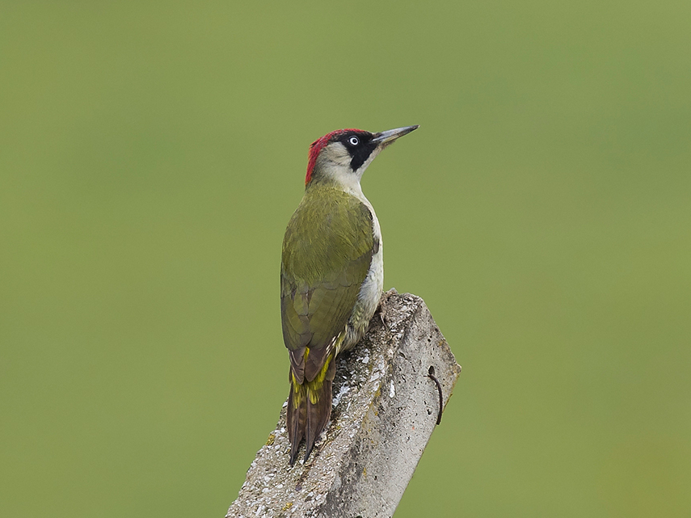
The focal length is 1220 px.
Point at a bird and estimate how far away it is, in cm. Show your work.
Position in the image: (327, 275)
Endpoints: (292, 465), (352, 130)
Apparent span = √((352 - 292)² + (465 - 130)²) = 340 px
Physical span ≈ 29.0 cm
Distance = focal length × physical span / apparent span = 1220 × 29.0 / 340 = 104.1 cm
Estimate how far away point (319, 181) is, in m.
1.159
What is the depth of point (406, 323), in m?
0.968
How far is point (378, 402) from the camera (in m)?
0.908
